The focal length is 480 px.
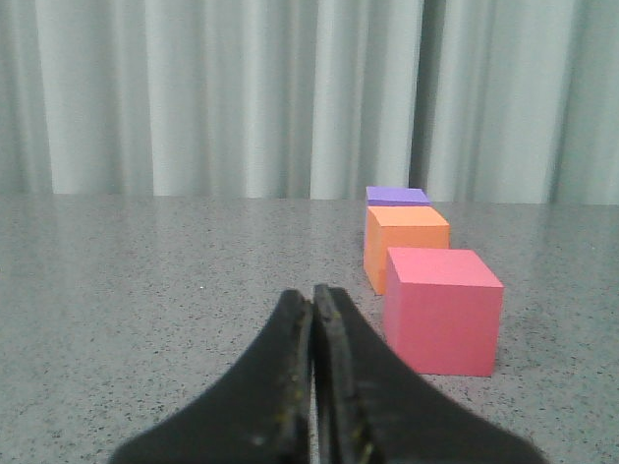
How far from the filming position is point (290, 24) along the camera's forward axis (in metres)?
0.669

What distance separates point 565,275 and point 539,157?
0.307 metres

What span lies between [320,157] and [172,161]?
0.712ft

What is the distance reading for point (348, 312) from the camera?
10.5 centimetres

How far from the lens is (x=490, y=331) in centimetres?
29.2

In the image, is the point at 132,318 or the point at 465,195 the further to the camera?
the point at 465,195

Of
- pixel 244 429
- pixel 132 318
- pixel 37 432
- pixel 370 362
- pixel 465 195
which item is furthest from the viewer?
pixel 465 195

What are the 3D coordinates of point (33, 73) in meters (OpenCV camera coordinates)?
(-0.383, -0.221, 0.668)

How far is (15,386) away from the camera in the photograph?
28.1cm

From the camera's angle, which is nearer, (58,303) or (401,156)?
(58,303)

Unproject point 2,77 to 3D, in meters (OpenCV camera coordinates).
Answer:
(-0.431, -0.217, 0.674)

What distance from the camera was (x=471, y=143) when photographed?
0.725m

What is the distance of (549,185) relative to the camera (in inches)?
28.57

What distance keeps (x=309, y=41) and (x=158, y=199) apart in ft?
1.015

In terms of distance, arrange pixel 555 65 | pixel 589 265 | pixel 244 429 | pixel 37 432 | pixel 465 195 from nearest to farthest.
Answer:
pixel 244 429 → pixel 37 432 → pixel 589 265 → pixel 555 65 → pixel 465 195

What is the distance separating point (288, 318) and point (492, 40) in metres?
0.704

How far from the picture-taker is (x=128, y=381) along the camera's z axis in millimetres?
289

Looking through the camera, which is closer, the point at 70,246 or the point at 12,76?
the point at 70,246

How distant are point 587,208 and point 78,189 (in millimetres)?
742

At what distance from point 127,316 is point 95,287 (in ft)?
0.210

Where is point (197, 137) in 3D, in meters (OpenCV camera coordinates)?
(-0.166, -0.141, 0.713)

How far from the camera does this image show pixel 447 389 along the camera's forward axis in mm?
288

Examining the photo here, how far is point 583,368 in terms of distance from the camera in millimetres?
313
